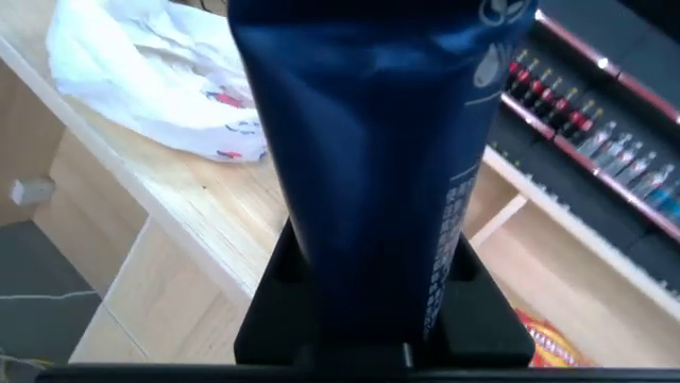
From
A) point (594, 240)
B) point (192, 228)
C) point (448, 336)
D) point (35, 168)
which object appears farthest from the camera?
point (35, 168)

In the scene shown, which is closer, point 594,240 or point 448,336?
point 448,336

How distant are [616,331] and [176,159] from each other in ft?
2.44

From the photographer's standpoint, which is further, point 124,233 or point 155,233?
point 124,233

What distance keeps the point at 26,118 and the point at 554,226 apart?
4.147ft

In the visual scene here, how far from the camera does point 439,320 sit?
71 millimetres

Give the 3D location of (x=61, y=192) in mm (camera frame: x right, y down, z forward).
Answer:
(-900, 4, 1122)

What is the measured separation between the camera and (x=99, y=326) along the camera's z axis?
0.36 metres

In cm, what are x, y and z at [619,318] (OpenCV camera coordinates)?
(48.2, 21.9, 59.3)

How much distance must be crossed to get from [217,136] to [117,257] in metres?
1.01

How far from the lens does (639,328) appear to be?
0.58 m

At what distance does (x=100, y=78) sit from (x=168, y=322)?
0.22 meters

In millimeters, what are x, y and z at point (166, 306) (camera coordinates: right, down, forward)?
(-152, 102, 306)

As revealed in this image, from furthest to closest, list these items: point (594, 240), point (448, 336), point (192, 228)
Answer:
point (594, 240) → point (192, 228) → point (448, 336)

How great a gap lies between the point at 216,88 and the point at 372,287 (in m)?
0.52

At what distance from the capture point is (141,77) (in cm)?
31.0

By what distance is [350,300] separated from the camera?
6.3cm

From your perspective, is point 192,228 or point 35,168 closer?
point 192,228

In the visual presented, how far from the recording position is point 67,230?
3.791 feet

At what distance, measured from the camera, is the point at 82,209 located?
3.644 ft

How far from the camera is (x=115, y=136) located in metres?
0.31

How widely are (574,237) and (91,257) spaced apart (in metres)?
1.35

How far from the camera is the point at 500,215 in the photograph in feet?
1.84
